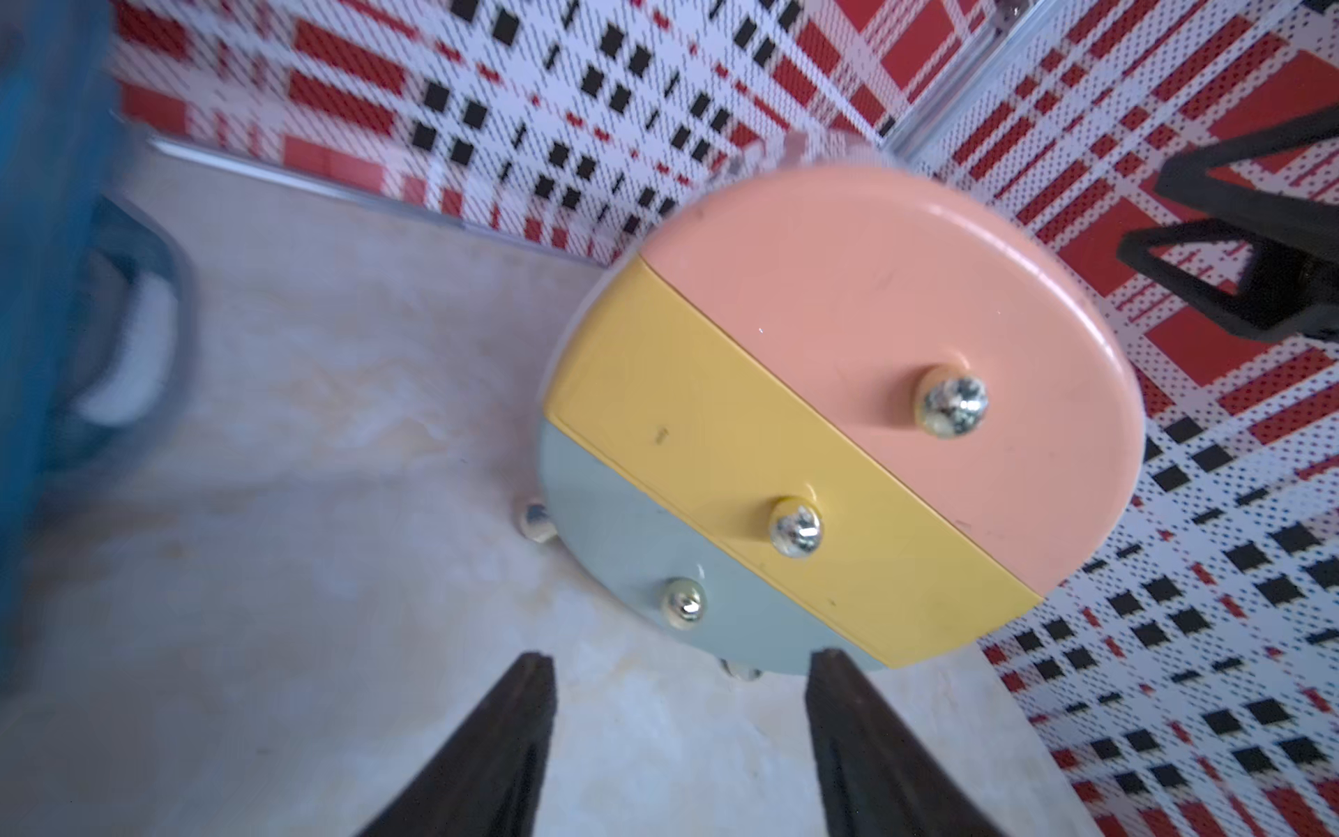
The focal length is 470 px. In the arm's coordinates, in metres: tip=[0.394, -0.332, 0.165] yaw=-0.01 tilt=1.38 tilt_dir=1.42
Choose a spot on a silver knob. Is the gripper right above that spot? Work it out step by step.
Silver knob: at (950, 402)
Spot straight below the gripper: (436, 834)
Gap right in the image ≈ 0.067 m
Gap up in the image ≈ 0.076 m
Image right, in the arm's axes = (cos(yaw), sin(yaw)) = (cos(-0.01), sin(-0.01)) = (1.000, -0.010)
Image up, in the arm's axes = (-sin(yaw), cos(yaw)) = (0.010, 1.000)
Move = gap right · image right + gap up · image up = 0.067 · (1.000, -0.010) + 0.076 · (0.010, 1.000) = (0.068, 0.075) m
Goal = tip + move = (0.394, -0.332) + (0.068, 0.075) = (0.462, -0.257) m
Length of the move = √(0.068² + 0.075²) = 0.101 m
Lined up (within 0.02 m)? 0.101 ≥ 0.02, so no
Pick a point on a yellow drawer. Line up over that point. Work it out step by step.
Yellow drawer: at (657, 396)
Spot straight below the gripper: (436, 834)
Gap right in the image ≈ 0.000 m
Gap up in the image ≈ 0.100 m
Image right, in the arm's axes = (cos(yaw), sin(yaw)) = (cos(-0.01), sin(-0.01)) = (1.000, -0.010)
Image up, in the arm's axes = (-sin(yaw), cos(yaw)) = (0.010, 1.000)
Move = gap right · image right + gap up · image up = 0.000 · (1.000, -0.010) + 0.100 · (0.010, 1.000) = (0.001, 0.100) m
Goal = tip + move = (0.394, -0.332) + (0.001, 0.100) = (0.395, -0.232) m
Length of the move = √(0.001² + 0.100²) = 0.100 m
Lined up before moving (within 0.02 m)? 0.100 ≥ 0.02, so no
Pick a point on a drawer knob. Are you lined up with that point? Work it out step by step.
Drawer knob: at (797, 524)
Spot straight below the gripper: (436, 834)
Gap right in the image ≈ 0.067 m
Gap up in the image ≈ 0.074 m
Image right, in the arm's axes = (cos(yaw), sin(yaw)) = (cos(-0.01), sin(-0.01)) = (1.000, -0.010)
Image up, in the arm's axes = (-sin(yaw), cos(yaw)) = (0.010, 1.000)
Move = gap right · image right + gap up · image up = 0.067 · (1.000, -0.010) + 0.074 · (0.010, 1.000) = (0.068, 0.073) m
Goal = tip + move = (0.394, -0.332) + (0.068, 0.073) = (0.462, -0.259) m
Length of the move = √(0.068² + 0.073²) = 0.100 m
Lined up (within 0.02 m)? 0.100 ≥ 0.02, so no
